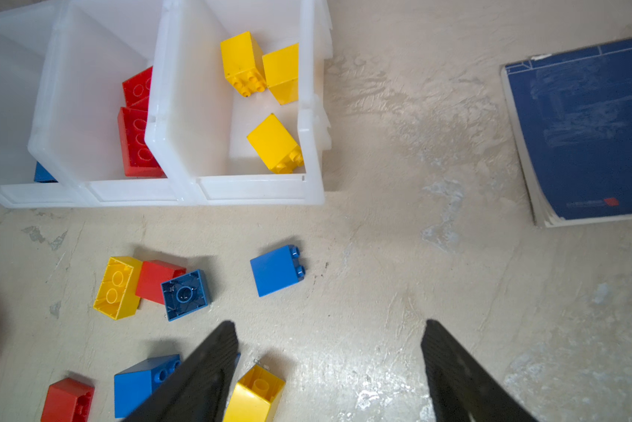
Looking at this photo, which side of the blue brick at [278, 270] holds the yellow lego at [117, 302], right or left?
=> left
Which way would a fan aimed from the blue brick at [278, 270] at the yellow lego at [117, 302] push the air, right or left as seen by the camera?
=> left
To slide the red lego at [67, 404] away from the blue book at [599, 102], which way do I push it, left or right, from the camera's view?
=> left
Nudging the red lego at [67, 404] so it sits further from the image's vertical centre line means moving it which way, right or left?
=> left
